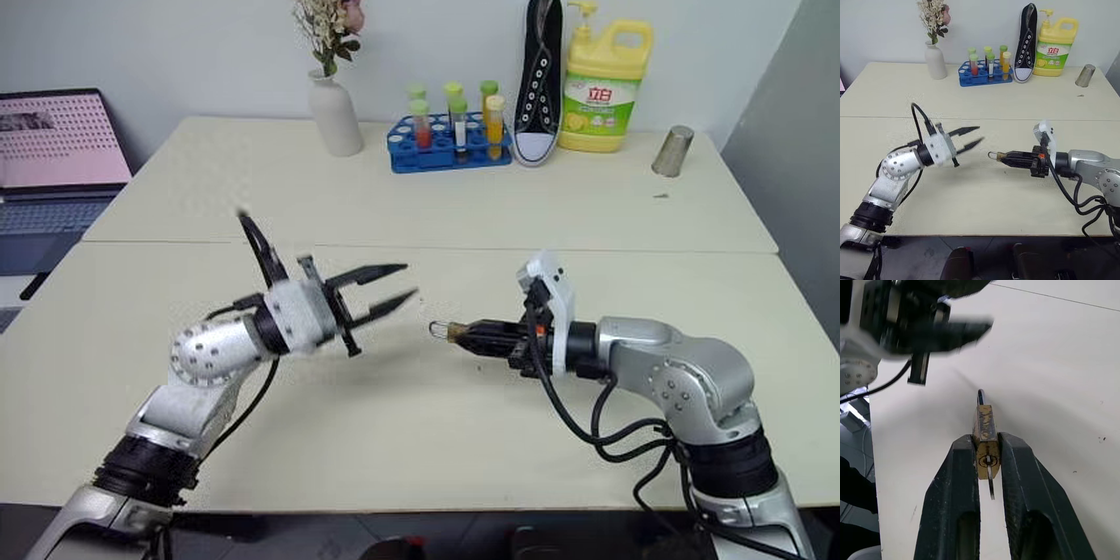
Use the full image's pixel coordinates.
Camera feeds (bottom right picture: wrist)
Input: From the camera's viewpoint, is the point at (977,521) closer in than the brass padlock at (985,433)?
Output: Yes
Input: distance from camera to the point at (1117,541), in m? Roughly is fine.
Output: 0.15m
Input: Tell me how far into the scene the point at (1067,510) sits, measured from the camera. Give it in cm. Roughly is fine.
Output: 6cm
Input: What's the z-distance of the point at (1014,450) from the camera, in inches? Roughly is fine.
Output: 3in
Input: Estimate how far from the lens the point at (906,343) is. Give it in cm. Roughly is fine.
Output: 15cm
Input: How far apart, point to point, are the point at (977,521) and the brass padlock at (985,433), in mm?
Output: 40mm
